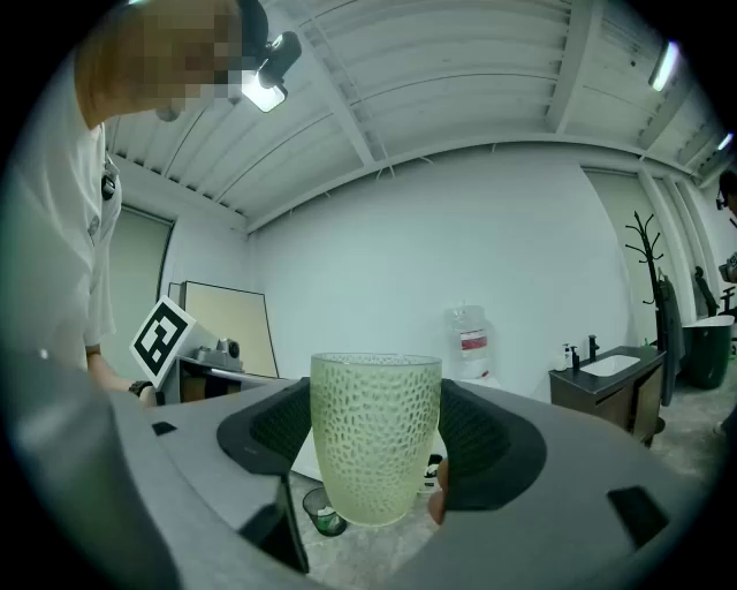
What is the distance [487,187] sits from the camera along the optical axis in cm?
117.1

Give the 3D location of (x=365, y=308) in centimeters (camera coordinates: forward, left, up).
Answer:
(138.0, 3.6, -11.3)

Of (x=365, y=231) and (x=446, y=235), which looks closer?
(x=446, y=235)

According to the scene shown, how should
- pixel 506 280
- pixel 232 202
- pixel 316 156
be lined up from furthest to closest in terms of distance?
pixel 232 202 > pixel 316 156 > pixel 506 280

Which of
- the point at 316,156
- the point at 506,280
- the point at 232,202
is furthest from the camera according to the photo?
the point at 232,202

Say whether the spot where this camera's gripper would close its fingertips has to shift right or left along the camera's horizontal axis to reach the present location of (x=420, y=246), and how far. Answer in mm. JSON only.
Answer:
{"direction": "right", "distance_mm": 403}

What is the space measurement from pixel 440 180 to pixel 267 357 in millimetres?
2361

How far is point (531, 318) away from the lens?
3.138 ft

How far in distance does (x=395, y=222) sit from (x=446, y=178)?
63.5cm

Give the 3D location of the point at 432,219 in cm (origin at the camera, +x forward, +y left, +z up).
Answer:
(129.9, -50.3, 60.3)

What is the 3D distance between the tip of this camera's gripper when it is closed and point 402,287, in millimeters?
1229

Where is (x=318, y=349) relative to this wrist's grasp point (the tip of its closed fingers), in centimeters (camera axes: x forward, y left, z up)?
(136.5, 45.2, -44.1)

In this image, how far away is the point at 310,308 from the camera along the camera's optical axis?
156.0 cm

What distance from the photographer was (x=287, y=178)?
4.912 ft

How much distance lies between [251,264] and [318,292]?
1.16 m

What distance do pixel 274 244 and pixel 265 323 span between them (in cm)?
91.5

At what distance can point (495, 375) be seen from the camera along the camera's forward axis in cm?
98.8

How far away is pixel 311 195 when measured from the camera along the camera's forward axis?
5.345ft

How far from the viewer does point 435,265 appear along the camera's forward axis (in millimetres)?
1244

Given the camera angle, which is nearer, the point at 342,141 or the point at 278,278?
the point at 342,141

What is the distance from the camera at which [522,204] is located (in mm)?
1057

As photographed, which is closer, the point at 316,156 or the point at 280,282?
the point at 316,156

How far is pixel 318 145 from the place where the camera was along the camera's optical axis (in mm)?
1223

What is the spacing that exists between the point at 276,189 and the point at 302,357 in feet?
5.88

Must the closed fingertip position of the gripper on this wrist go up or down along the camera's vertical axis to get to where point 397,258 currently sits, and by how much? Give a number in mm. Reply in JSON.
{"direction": "up", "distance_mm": 333}

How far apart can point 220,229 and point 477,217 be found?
268.0 cm

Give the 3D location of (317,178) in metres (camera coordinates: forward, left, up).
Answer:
(1.566, 0.547, 1.203)
